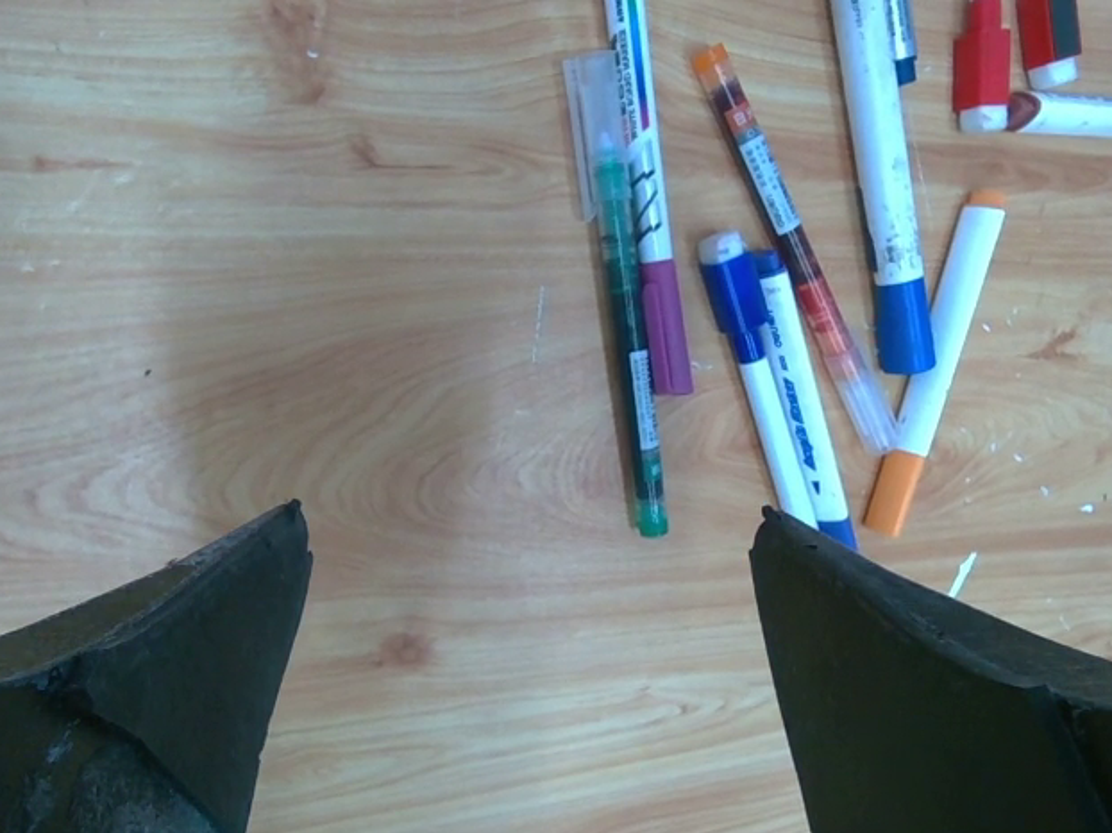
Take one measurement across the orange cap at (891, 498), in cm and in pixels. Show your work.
True size: about 2.9 cm
Endpoints: (881, 531), (907, 453)
Size in the image = sqrt((907 - 881)^2 + (531 - 453)^2) = 82 px
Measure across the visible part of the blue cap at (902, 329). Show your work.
True size: about 3.0 cm
Endpoints: (897, 285), (908, 374)
Size in the image = sqrt((908 - 897)^2 + (374 - 285)^2) = 90 px
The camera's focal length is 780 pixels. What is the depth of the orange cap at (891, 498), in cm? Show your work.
Depth = focal length * true size / size in the image = 780 * 2.9 / 82 = 27.6 cm
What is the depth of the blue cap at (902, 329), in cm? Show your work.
Depth = focal length * true size / size in the image = 780 * 3.0 / 90 = 26.0 cm
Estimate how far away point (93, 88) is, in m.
0.182
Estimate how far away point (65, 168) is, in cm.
18.3
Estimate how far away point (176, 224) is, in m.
0.193
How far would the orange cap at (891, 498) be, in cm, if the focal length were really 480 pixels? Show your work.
Depth = focal length * true size / size in the image = 480 * 2.9 / 82 = 17.0 cm
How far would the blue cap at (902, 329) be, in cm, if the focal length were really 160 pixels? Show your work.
Depth = focal length * true size / size in the image = 160 * 3.0 / 90 = 5.3 cm
